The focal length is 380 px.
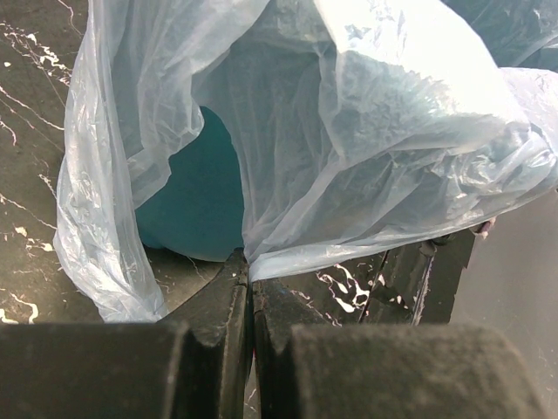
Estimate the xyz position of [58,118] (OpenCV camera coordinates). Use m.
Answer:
(-0.189, -0.078, 0.311)

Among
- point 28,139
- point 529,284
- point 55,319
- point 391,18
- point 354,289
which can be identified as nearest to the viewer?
point 391,18

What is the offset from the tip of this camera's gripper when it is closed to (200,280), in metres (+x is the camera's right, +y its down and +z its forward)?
(-0.059, 0.045, 0.185)

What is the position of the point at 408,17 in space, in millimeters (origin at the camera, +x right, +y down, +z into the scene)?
(28, -42, 85)

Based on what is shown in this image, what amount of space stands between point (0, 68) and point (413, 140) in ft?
1.159

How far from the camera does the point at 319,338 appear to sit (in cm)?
3.3

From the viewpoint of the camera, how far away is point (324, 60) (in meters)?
0.088

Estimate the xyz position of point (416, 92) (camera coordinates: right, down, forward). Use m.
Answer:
(0.030, -0.025, 0.083)

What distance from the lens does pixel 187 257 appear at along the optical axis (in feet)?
1.094

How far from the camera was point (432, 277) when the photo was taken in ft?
1.623

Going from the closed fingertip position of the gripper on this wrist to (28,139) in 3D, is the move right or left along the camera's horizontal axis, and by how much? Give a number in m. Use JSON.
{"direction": "left", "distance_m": 0.193}

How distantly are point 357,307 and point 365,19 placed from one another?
37.2 centimetres

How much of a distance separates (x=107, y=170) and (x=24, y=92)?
0.786 feet

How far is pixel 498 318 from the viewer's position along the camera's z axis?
0.543 metres

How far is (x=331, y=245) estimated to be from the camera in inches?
4.45

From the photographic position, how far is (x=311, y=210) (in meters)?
0.110

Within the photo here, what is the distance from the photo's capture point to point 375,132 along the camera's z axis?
0.292ft

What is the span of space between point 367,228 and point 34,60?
346mm

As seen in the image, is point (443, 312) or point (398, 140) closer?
point (398, 140)

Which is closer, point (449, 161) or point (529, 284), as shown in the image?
point (449, 161)

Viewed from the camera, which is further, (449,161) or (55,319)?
(55,319)

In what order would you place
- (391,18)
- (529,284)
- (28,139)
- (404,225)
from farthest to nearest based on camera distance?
1. (529,284)
2. (28,139)
3. (404,225)
4. (391,18)

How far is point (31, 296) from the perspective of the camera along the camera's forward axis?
26.3cm

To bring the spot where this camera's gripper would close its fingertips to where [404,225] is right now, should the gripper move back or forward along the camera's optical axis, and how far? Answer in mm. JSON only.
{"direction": "back", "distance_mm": 41}

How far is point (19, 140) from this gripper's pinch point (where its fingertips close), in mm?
254

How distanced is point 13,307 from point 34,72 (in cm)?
19.9

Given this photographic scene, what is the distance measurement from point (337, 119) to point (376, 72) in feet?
0.045
